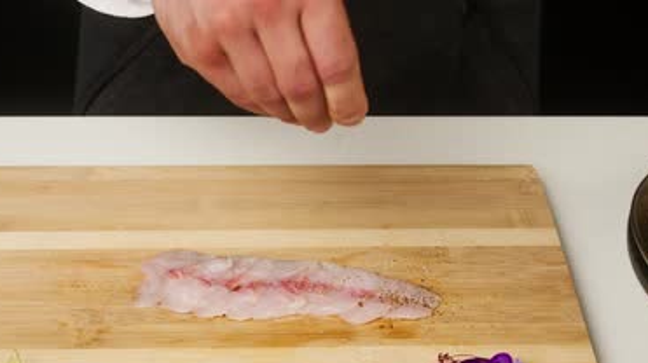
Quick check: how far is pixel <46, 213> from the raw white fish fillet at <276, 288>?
16.4 cm
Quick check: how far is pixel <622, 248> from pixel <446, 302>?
13.1 cm
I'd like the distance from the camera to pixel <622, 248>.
117.1 cm
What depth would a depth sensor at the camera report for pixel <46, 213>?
117.5 cm
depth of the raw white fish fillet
110.8 cm
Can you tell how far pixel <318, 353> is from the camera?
107.8 cm
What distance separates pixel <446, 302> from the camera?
111.6 cm
